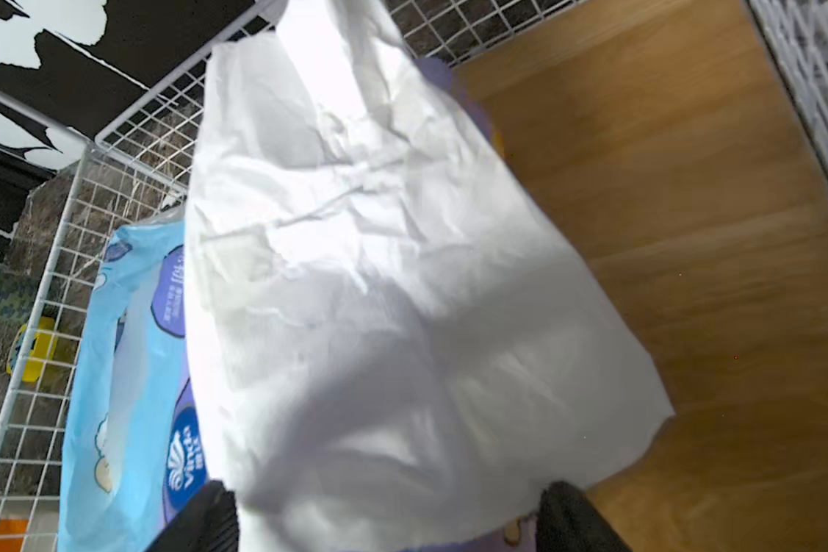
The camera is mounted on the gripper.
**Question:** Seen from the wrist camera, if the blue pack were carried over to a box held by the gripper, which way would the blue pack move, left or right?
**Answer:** right

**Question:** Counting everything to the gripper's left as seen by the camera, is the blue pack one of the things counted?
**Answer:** yes

